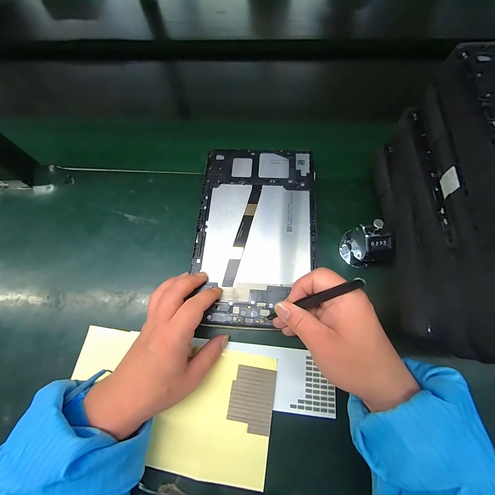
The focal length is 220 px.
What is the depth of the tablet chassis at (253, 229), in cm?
28.8
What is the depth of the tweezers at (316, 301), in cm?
21.0
